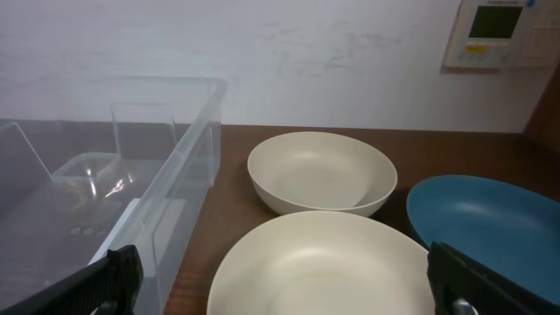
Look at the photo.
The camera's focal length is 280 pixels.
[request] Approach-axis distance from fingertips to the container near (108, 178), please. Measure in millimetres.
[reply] ~297 mm
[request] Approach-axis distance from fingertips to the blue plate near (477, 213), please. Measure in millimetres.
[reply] ~238 mm
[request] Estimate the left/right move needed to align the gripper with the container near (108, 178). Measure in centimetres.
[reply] 25.6 cm to the left
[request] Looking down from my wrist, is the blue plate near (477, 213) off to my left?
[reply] nope
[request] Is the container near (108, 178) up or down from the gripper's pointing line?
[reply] down
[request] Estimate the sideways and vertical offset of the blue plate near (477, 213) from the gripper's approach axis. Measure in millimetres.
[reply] 263 mm to the right, then 153 mm down
